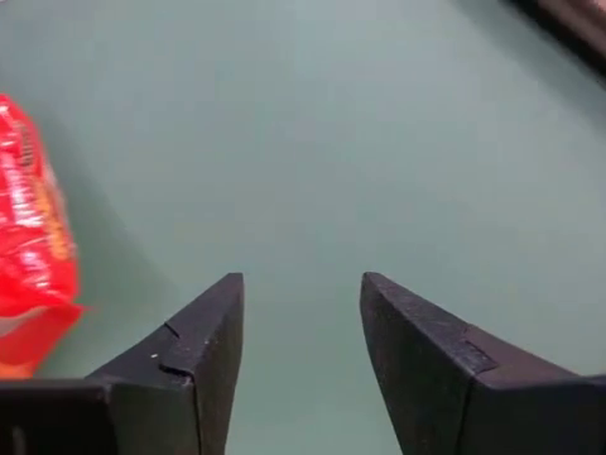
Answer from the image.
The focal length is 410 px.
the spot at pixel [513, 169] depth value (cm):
22
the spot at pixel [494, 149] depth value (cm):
22
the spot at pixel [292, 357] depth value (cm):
20
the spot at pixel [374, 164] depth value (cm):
22
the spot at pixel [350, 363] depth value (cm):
20
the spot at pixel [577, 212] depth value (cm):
21
